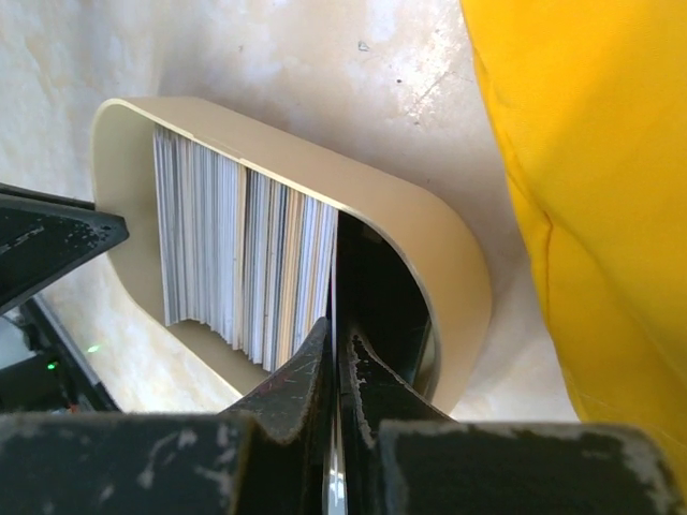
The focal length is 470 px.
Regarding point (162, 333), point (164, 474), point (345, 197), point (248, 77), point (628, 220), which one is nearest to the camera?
point (164, 474)

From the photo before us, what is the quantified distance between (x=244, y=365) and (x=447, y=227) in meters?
0.11

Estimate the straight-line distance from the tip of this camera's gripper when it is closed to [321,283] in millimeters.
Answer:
17

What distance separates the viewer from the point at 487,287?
0.480 ft

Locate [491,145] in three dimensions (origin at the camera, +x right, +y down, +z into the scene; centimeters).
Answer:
(4.4, -3.3, 13.8)

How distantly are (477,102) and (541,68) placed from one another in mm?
60

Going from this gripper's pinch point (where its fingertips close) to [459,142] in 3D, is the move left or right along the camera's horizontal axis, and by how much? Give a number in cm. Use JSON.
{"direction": "right", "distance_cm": 3.8}

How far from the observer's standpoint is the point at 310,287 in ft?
0.53

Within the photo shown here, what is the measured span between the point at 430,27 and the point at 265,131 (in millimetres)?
69

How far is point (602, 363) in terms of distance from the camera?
3.95 inches

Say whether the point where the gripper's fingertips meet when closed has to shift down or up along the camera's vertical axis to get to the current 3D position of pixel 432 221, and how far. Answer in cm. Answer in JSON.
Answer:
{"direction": "up", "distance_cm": 3.2}

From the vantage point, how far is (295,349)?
0.18 m

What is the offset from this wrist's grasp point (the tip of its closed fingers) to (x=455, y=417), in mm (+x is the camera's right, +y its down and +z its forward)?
(45, 40, 28)

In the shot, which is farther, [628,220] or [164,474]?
[628,220]

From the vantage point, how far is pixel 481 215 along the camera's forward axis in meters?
0.15

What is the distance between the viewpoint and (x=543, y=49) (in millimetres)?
77

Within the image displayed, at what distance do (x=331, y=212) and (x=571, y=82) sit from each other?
8.4 centimetres

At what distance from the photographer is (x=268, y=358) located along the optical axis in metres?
0.19

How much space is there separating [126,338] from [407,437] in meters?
0.39

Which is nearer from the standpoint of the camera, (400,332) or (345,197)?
(345,197)

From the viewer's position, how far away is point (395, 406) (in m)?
0.08

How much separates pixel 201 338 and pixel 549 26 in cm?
18.2

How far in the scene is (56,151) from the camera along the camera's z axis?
13.82 inches

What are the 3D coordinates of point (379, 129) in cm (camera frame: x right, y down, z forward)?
(1.3, -4.4, 16.1)

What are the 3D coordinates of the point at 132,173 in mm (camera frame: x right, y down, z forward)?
(-101, -40, 223)

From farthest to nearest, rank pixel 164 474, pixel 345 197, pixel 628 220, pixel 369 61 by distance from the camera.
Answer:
pixel 369 61, pixel 345 197, pixel 628 220, pixel 164 474
